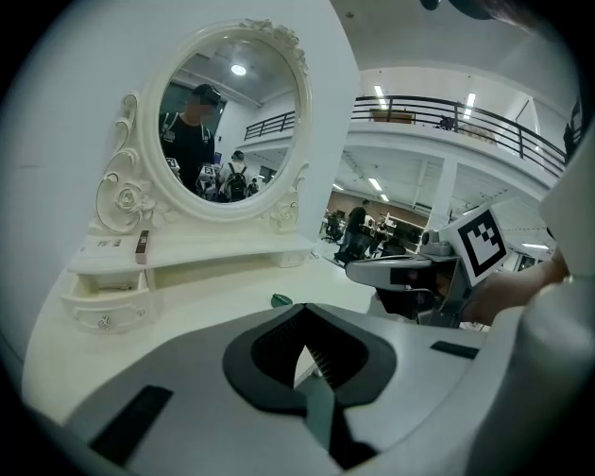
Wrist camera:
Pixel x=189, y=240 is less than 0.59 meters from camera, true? yes
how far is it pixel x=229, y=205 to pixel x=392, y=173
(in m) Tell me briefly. They're about 3.940 meters apart.
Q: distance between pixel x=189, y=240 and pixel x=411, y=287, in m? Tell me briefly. That's roughly 0.471 meters.
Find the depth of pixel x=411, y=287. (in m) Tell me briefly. Its depth is about 0.129 meters.
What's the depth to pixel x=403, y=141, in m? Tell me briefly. Approximately 1.716 meters.
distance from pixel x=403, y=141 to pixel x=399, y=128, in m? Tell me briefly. It's about 0.215 meters.
